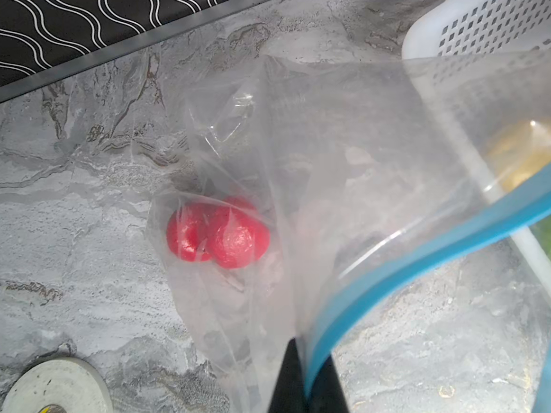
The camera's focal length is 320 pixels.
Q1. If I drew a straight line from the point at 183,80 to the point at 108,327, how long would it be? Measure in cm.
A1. Approximately 27.8 cm.

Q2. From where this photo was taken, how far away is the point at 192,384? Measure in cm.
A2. It's 35.6 cm away.

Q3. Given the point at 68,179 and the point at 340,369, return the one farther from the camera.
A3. the point at 68,179

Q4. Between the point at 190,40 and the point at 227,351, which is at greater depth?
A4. It would be the point at 190,40.

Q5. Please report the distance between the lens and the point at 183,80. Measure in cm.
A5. Estimated at 40.2 cm.

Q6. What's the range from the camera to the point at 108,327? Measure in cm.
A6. Looks like 38.2 cm.

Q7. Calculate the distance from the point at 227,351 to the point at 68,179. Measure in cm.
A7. Just about 27.1 cm.

